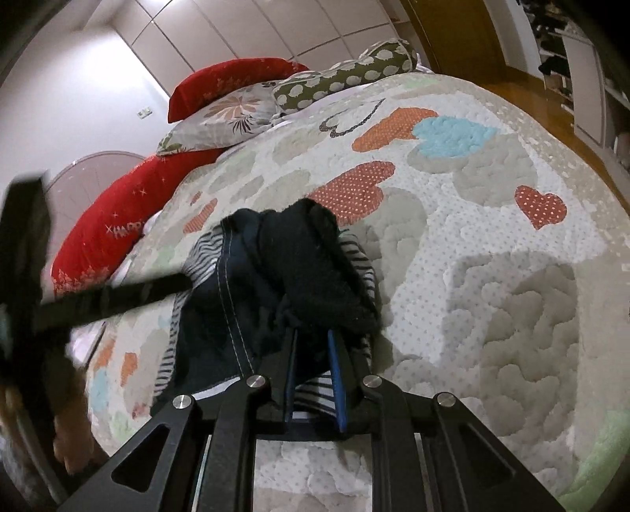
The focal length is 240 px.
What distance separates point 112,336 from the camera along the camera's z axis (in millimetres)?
332

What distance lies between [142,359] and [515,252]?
370 mm

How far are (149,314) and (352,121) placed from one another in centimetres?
41.9

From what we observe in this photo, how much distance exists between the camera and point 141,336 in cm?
26.3

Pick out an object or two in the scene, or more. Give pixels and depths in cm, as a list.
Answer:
- heart-patterned quilt [491,244]: 11.5 cm

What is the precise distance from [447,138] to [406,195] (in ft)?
0.31

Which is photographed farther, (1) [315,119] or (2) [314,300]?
(1) [315,119]

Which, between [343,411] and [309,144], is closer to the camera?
[343,411]

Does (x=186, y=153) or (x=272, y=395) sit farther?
(x=186, y=153)

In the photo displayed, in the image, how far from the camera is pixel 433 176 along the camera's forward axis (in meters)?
0.17

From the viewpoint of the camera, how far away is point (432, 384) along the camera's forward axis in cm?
9.4

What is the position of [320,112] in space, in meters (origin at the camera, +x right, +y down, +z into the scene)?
(0.021, -0.343, 0.444)

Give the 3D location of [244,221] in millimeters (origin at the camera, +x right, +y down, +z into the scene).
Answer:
(-44, -33, 154)

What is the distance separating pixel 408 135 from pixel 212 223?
29.8cm

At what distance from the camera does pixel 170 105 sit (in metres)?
0.58

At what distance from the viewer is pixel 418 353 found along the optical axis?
0.349 ft

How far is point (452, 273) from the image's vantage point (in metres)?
0.12

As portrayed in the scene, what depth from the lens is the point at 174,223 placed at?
483 mm
